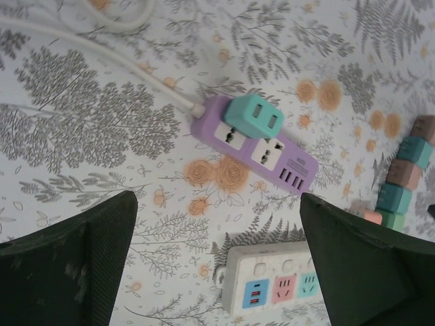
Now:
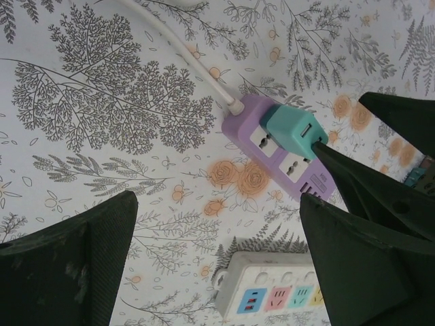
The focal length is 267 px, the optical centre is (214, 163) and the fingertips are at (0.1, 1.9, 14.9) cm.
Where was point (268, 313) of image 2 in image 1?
[277, 305]
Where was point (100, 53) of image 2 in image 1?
[62, 85]
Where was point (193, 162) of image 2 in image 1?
[167, 166]
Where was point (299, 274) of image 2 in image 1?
[300, 261]
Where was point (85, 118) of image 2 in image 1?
[59, 142]
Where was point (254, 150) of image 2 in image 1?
[222, 145]
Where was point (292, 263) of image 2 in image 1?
[290, 250]
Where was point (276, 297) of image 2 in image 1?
[282, 287]
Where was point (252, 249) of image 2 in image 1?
[248, 243]
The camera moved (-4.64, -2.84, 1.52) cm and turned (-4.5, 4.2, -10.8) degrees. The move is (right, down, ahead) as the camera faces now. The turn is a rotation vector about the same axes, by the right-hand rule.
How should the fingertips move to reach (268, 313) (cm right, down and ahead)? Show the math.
In image 1: (277, 305)
Lens distortion: small
With the camera's turn undone = (277, 305) rotated by (4.5, -4.2, 10.8) degrees = (230, 285)
Disparity in x = 230 - 268 = -38 px
Pixels from centre = 230 - 214 = 16 px
Depth = (focal length × move right - pixels from centre × move ahead) / disparity = (267 × (-4.64) - 16 × 1.52) / (-38) = (-1238.88 - 24.32) / (-38) = -1263.2 / (-38) = 33.2 cm
Right of the camera ≈ 6.7 cm
Down from the camera ≈ 18.9 cm
Offset = (right, down, depth) - fingertips = (6.7, 18.9, 33.2) - (0.1, 1.9, 14.9) = (6.6, 17.0, 18.3) cm
Between the fingers? no
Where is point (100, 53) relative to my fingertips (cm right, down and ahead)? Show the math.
In image 1: (62, 85)
Lens distortion: small
With the camera's turn undone = (62, 85) rotated by (4.5, -4.2, 10.8) degrees = (51, 26)
Disparity in x = 51 - 100 = -49 px
Pixels from centre = 51 - 214 = -163 px
Depth = (focal length × move right - pixels from centre × move ahead) / disparity = (267 × (-4.64) - (-163) × 1.52) / (-49) = (-1238.88 - (-247.76)) / (-49) = -991.12 / (-49) = 20.2 cm
Right of the camera = (x - centre x) × depth / focal length = (100 - 214) × 20.2 / 267 = -8.6 cm
Down from the camera = (y - centre y) × depth / focal length = (53 - 163) × 20.2 / 267 = -8.3 cm
Offset = (right, down, depth) - fingertips = (-8.6, -8.3, 20.2) - (0.1, 1.9, 14.9) = (-8.7, -10.2, 5.3) cm
Between the fingers? no
